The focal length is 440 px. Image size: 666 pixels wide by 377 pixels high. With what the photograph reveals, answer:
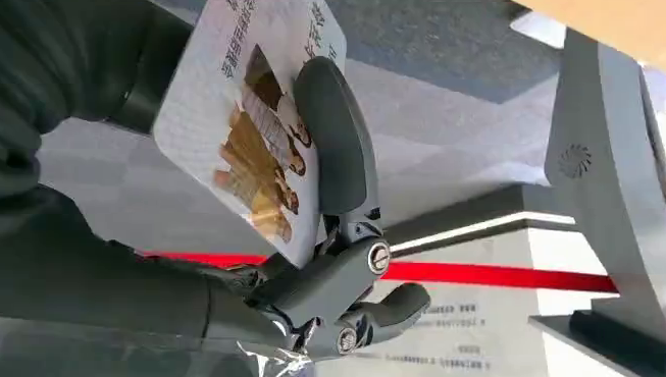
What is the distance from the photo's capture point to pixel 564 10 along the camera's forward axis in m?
0.23

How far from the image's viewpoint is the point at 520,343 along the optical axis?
2.89 meters

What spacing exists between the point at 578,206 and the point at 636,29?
100.5 centimetres

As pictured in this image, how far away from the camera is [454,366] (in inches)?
132.52

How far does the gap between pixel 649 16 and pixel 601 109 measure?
100.2 centimetres

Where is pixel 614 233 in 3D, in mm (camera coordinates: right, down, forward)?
(675, 109, 1029)

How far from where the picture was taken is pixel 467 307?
10.902ft

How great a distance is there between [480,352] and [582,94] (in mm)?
2518

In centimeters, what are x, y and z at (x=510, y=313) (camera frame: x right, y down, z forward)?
(121.8, 85.8, 298.2)

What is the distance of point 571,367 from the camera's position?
2798 mm

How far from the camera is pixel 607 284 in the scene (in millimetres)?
1047

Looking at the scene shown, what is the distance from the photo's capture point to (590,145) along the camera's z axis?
1107 mm

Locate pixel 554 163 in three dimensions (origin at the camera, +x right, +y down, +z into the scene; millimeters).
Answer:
(615, -69, 1199)

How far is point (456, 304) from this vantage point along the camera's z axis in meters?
3.42

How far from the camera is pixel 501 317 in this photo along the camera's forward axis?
9.983ft
